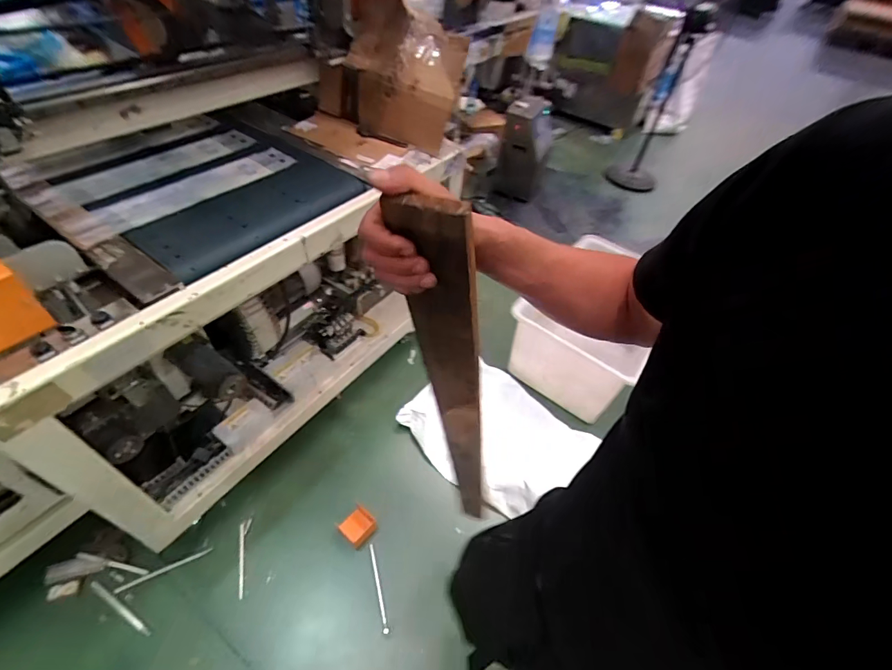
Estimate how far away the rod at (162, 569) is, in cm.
124.3
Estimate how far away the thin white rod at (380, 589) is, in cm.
126.9
